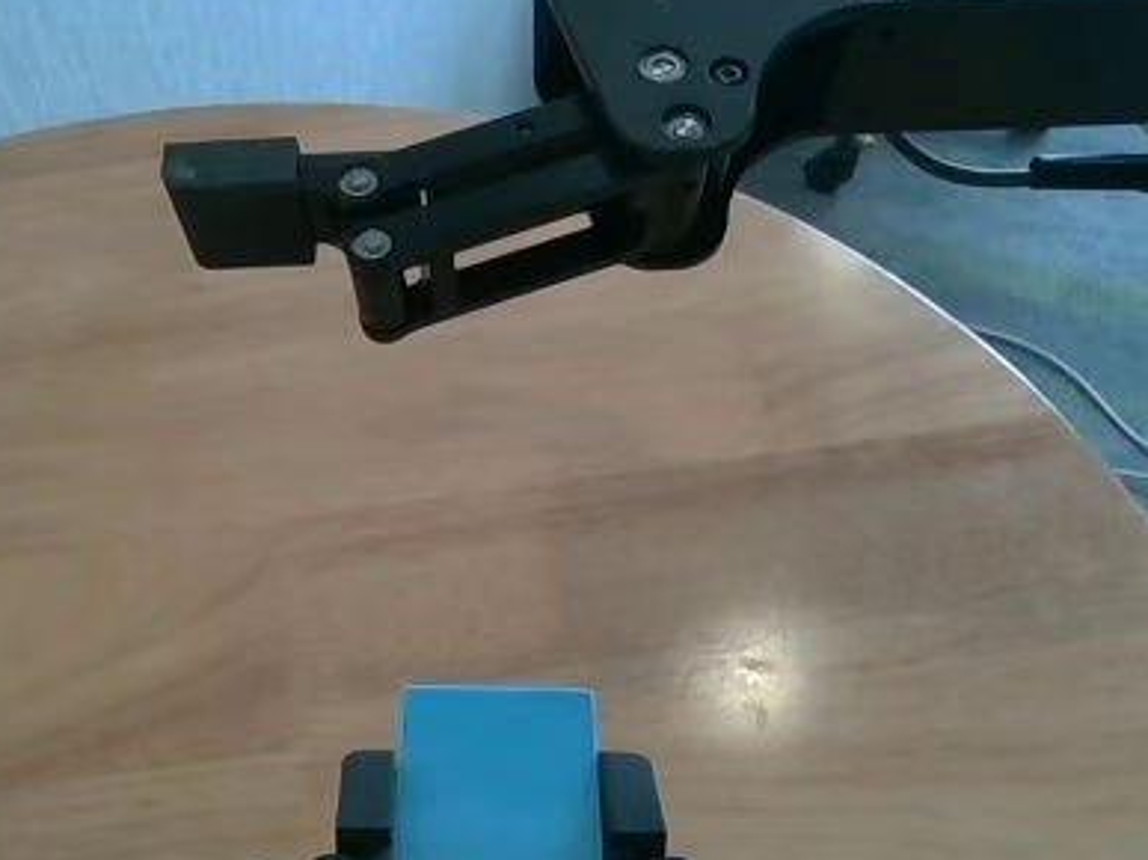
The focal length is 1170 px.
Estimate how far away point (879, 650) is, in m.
0.299
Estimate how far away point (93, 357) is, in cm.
39.5
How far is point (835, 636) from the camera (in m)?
0.304
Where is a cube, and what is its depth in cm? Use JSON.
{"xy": [499, 799], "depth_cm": 16.5}
